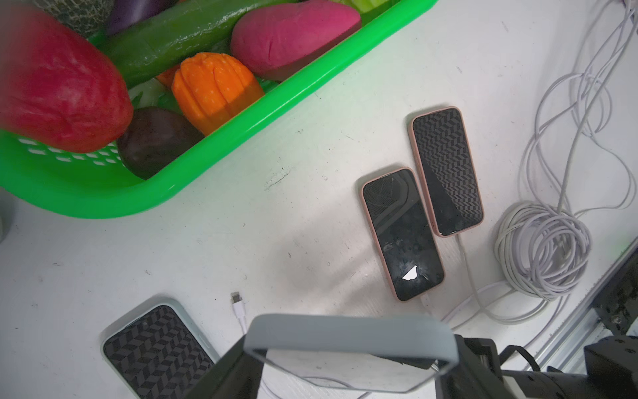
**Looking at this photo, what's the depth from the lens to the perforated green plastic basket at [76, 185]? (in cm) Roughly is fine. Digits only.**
14

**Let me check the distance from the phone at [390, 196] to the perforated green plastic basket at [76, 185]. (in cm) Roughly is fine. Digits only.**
27

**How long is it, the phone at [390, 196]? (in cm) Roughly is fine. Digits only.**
15

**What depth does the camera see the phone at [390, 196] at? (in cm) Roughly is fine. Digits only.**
28

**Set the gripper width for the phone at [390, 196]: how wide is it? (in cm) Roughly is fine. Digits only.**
7

